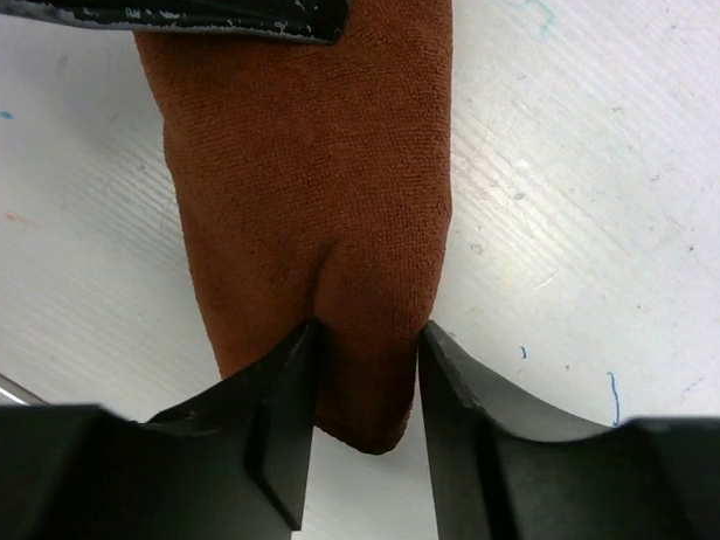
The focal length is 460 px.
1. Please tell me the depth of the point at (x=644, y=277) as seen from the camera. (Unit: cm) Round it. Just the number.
18
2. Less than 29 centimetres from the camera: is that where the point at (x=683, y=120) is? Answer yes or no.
Yes.
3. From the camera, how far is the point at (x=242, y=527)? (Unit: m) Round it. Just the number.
0.07
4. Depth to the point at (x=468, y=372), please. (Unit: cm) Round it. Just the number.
10
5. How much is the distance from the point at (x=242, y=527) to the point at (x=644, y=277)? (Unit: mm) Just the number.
172
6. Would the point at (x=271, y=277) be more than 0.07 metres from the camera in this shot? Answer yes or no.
Yes.
